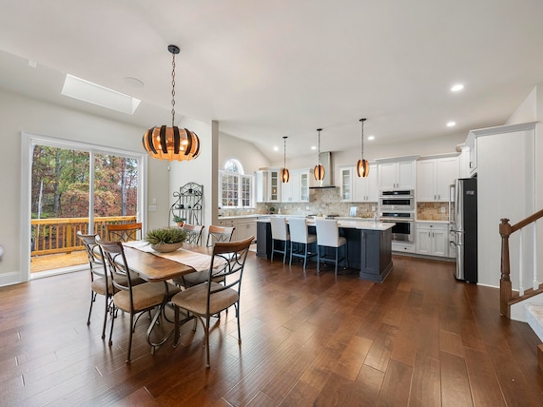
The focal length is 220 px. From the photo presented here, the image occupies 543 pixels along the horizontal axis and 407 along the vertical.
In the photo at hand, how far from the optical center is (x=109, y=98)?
167 inches

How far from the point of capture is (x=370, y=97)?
11.7 ft

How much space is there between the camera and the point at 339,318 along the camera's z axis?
100 inches

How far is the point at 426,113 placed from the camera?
422 centimetres

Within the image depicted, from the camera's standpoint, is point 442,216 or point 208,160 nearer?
point 208,160

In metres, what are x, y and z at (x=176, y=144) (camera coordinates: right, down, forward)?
(-0.98, -0.61, 2.25)

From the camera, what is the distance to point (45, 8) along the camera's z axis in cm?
180

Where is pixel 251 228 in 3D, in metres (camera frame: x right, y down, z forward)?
(-0.62, 0.74, 6.59)

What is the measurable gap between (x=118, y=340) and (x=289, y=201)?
19.2 ft

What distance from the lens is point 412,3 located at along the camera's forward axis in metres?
1.85

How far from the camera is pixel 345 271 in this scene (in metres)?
4.27

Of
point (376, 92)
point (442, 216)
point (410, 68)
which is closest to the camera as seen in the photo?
point (410, 68)

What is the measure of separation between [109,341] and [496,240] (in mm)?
5080

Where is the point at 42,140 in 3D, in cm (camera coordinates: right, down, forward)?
(-393, -108, 368)

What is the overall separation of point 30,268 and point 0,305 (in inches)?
57.3

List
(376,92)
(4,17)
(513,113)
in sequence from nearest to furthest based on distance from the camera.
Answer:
1. (4,17)
2. (376,92)
3. (513,113)

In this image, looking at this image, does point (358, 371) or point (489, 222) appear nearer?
point (358, 371)

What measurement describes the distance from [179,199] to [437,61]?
5.10m

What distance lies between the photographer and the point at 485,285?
358cm

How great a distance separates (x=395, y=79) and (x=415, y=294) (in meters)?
2.97

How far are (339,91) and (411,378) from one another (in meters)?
3.40

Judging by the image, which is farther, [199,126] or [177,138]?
[199,126]

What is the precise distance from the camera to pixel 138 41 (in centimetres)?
221
